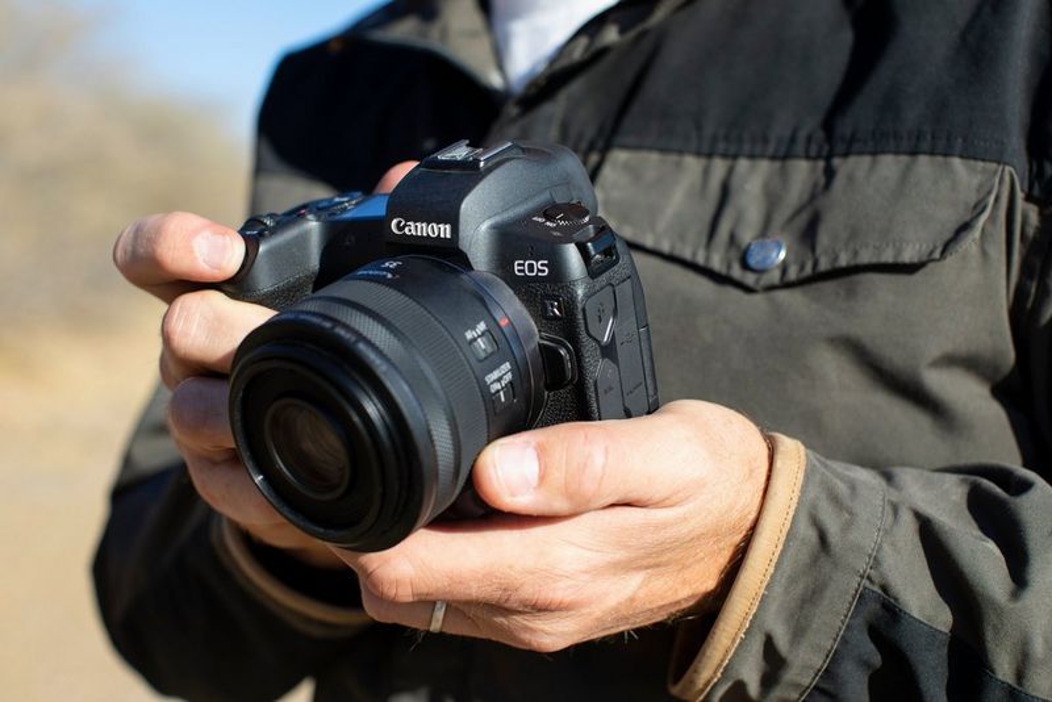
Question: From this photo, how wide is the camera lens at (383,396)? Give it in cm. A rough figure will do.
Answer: 7 cm

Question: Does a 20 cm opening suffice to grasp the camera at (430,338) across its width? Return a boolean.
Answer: True

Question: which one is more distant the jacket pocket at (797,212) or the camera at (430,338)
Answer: The jacket pocket

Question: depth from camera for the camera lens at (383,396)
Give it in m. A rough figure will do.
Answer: 0.44 m

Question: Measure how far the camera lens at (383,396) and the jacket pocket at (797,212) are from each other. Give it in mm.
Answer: 181 mm

